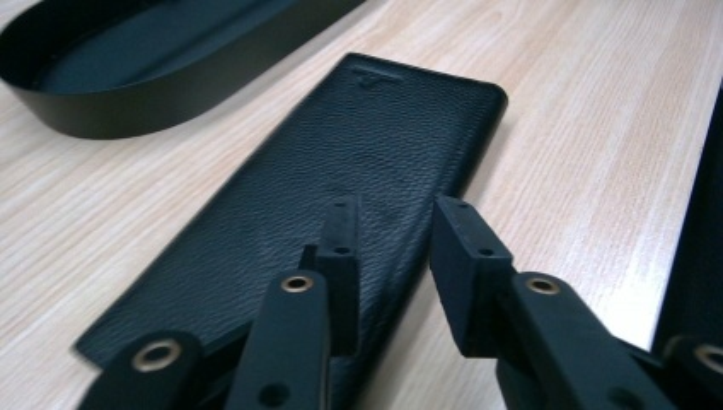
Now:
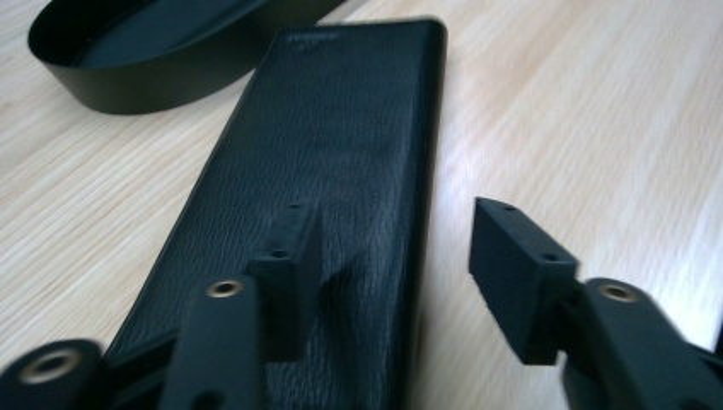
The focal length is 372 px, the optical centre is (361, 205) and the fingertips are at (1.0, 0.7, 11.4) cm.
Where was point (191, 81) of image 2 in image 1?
[167, 107]
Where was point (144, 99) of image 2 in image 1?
[115, 126]
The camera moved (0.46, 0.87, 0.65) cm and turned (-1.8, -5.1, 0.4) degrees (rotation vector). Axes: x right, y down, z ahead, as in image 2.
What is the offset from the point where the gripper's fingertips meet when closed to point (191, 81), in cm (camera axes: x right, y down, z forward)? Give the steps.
Match in image 1: (167, 107)
Lens distortion: small
Corrected for the turn = (167, 107) rotated by (1.8, 5.1, -0.4) degrees = (205, 100)
Disparity in y = 100 − 81 = 19 px
Pixels from centre = 100 − 205 = -105 px
Depth = (focal length × move down − pixels from centre × move ahead) ÷ disparity = (372 × 0.87 − (-105) × 0.65) ÷ 19 = (323.64 − (-68.25)) ÷ 19 = 391.89 ÷ 19 = 20.6 cm
Right of the camera = (x − centre x) × depth ÷ focal length = (191 − 361) × 20.6 ÷ 372 = -9.4 cm
Down from the camera = (y − centre y) × depth ÷ focal length = (81 − 205) × 20.6 ÷ 372 = -6.9 cm
From the fingertips = (right, down, depth) − fingertips = (-9.4, -6.9, 20.6) − (1.0, 0.7, 11.4) = (-10.4, -7.6, 9.2) cm
Between the fingers? no
